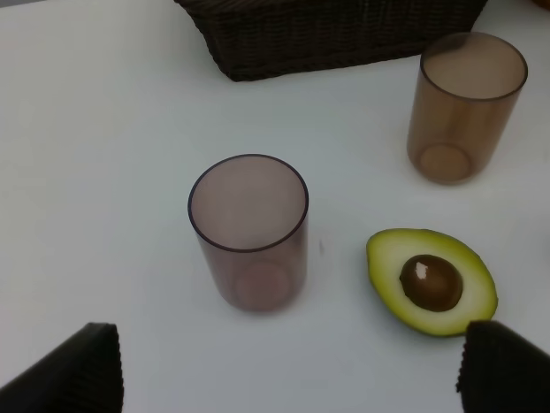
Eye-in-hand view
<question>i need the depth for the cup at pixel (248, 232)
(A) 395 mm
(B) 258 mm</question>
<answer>A</answer>
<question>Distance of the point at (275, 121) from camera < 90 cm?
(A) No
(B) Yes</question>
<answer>B</answer>
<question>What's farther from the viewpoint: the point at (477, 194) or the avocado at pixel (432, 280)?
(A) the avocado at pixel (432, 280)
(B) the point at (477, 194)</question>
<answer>B</answer>
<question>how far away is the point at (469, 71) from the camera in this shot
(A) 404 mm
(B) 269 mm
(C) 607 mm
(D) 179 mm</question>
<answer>A</answer>
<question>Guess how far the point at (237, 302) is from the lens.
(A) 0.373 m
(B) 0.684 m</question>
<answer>A</answer>
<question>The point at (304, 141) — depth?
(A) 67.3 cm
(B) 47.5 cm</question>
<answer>B</answer>
